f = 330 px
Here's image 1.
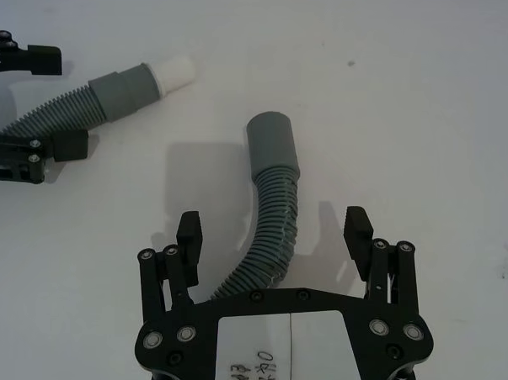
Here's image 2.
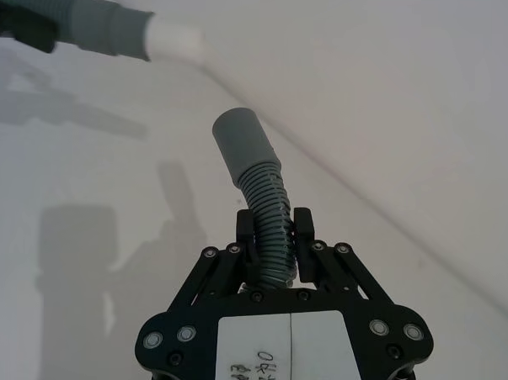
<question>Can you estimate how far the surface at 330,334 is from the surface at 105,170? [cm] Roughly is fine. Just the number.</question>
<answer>24</answer>
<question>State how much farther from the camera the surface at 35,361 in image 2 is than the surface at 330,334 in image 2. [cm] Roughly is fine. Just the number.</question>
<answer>10</answer>
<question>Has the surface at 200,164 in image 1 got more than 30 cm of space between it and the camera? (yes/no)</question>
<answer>no</answer>
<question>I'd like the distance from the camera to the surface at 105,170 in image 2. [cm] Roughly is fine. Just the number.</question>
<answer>28</answer>
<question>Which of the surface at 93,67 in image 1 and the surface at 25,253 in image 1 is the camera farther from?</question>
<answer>surface at 93,67 in image 1</answer>
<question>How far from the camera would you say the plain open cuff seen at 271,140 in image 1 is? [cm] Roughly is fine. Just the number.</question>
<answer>17</answer>
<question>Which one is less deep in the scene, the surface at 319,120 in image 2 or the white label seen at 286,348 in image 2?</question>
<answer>white label seen at 286,348 in image 2</answer>
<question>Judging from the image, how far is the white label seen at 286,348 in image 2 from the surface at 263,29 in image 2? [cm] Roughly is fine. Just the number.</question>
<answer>39</answer>
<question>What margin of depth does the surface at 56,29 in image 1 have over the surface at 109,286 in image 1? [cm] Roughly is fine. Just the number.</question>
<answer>7</answer>
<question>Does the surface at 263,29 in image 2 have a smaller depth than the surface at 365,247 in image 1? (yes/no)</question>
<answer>no</answer>
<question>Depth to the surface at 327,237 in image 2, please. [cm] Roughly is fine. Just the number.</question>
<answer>33</answer>
